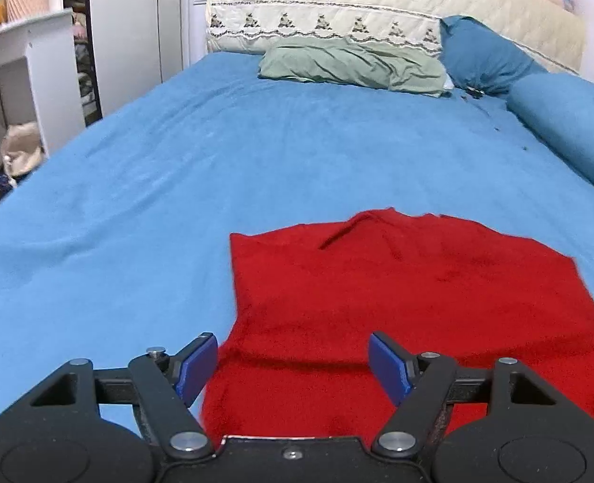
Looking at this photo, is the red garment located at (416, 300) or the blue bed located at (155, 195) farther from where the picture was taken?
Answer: the blue bed
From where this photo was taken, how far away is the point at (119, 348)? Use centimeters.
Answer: around 25.3 centimeters
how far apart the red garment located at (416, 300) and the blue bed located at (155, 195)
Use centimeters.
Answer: around 34.7 centimeters
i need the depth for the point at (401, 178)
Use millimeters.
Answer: around 524 millimeters
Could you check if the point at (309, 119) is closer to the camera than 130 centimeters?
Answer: yes
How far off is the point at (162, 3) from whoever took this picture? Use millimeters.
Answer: around 1157 millimeters
